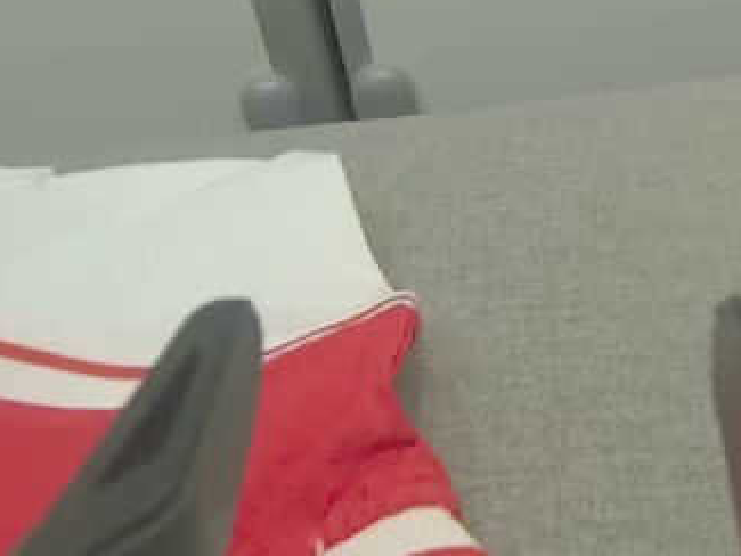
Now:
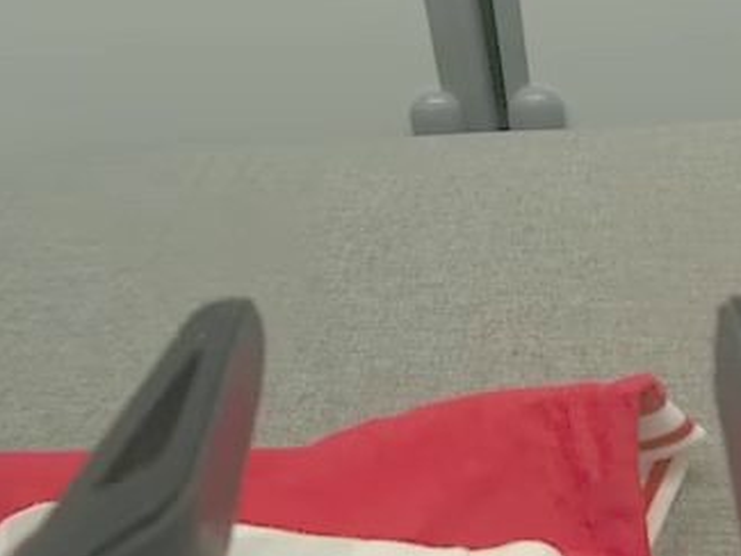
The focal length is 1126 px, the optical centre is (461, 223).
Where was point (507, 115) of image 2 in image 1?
[351, 98]
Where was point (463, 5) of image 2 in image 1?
out of view
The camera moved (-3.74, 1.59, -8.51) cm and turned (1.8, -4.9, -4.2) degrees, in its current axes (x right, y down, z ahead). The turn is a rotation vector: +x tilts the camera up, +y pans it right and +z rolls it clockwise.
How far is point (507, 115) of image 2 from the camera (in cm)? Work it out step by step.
In image 1: (351, 98)
Lens distortion: small
With the camera's turn undone = (351, 98) rotated by (-1.8, 4.9, 4.2) degrees = (456, 130)
Disparity in x = 456 − 507 = -51 px
Pixels from centre = 456 − 461 = -5 px
Depth = (focal length × move right − pixels from centre × move ahead) ÷ disparity = (1126 × (-3.74) − (-5) × (-8.51)) ÷ (-51) = (-4211.24 − 42.55) ÷ (-51) = -4253.79 ÷ (-51) = 83.4 cm
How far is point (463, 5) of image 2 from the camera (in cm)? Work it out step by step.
In image 1: out of view, so can't triangulate
Estimated depth ≈ 78.7 cm
